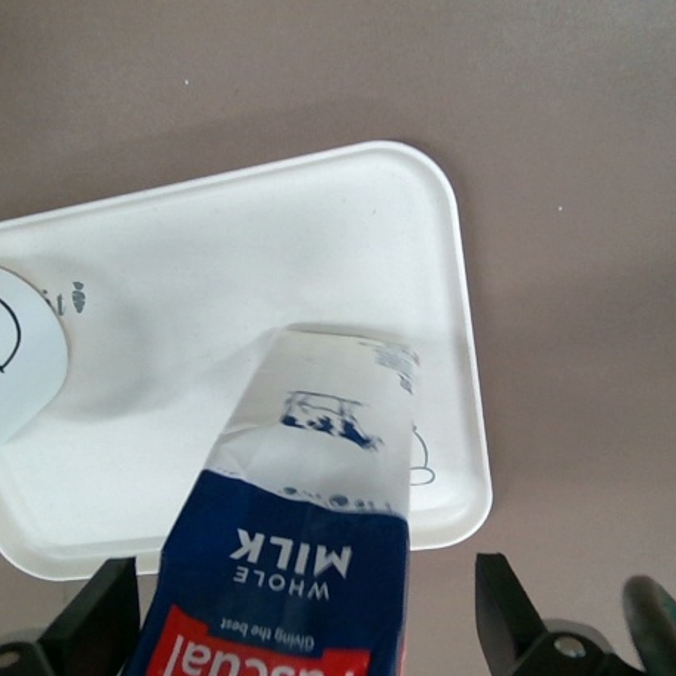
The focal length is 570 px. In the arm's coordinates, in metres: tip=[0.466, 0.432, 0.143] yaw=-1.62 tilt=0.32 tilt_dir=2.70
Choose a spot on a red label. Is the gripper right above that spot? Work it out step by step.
Red label: pixel (225, 672)
Spot straight below the gripper: (355, 361)
Error right in the image ~ -0.010 m
Error up in the image ~ 0.006 m, ignoring height (the point only appears below the landing spot because of the viewpoint)
Image right, in the arm's axes = (cos(yaw), sin(yaw)) = (cos(-1.62), sin(-1.62)) = (-0.049, -0.999)
Image up, in the arm's axes = (-sin(yaw), cos(yaw)) = (0.999, -0.049)
Move = error right * image right + error up * image up = -0.010 * (-0.049, -0.999) + 0.006 * (0.999, -0.049) = (0.006, 0.010) m
Goal = tip + move = (0.466, 0.432) + (0.006, 0.010) = (0.472, 0.442) m
Distance to move = sqrt(0.006**2 + 0.010**2) = 0.012 m
Lined up (within 0.02 m)? 0.012 < 0.02, so yes
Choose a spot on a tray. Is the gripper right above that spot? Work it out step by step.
Tray: pixel (171, 281)
Spot straight below the gripper: (355, 361)
Error right in the image ~ -0.090 m
Error up in the image ~ 0.043 m
Image right, in the arm's axes = (cos(yaw), sin(yaw)) = (cos(-1.62), sin(-1.62)) = (-0.049, -0.999)
Image up, in the arm's axes = (-sin(yaw), cos(yaw)) = (0.999, -0.049)
Move = error right * image right + error up * image up = -0.090 * (-0.049, -0.999) + 0.043 * (0.999, -0.049) = (0.047, 0.088) m
Goal = tip + move = (0.466, 0.432) + (0.047, 0.088) = (0.513, 0.520) m
Distance to move = sqrt(0.047**2 + 0.088**2) = 0.100 m
Lined up (within 0.02 m)? 0.100 >= 0.02, so no
